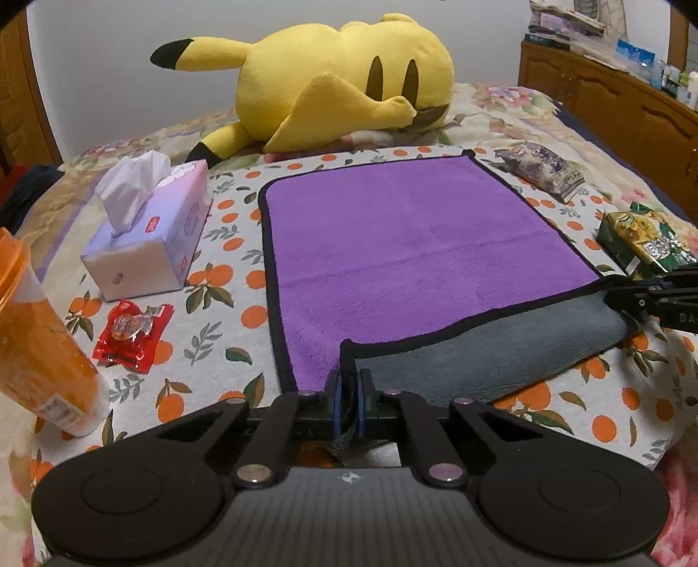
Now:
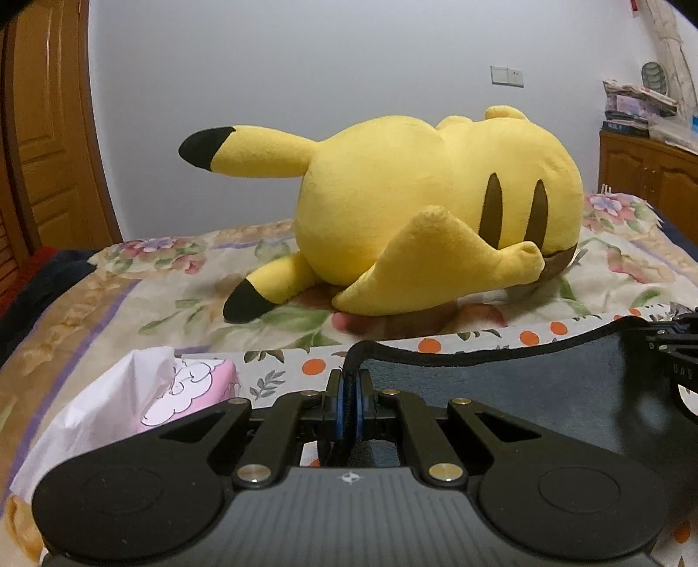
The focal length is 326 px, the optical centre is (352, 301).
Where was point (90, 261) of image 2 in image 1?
[59, 169]
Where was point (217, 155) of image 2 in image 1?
[180, 57]
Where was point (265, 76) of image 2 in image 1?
out of view
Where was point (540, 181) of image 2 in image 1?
[412, 60]
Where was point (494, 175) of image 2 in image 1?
[377, 57]
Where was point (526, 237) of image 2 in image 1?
[401, 95]
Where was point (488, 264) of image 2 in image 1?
[366, 107]
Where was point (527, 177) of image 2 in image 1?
[403, 58]
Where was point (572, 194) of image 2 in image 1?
[440, 68]
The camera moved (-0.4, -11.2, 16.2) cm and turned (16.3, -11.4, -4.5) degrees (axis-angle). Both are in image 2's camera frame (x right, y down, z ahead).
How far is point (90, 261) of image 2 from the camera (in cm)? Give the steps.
In image 1: (59, 169)
Lens distortion: too large to triangulate
Estimated depth: about 51.8 cm
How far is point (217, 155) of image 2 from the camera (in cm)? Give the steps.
In image 1: (180, 57)
Lens distortion: too large to triangulate
Estimated depth: about 31.6 cm
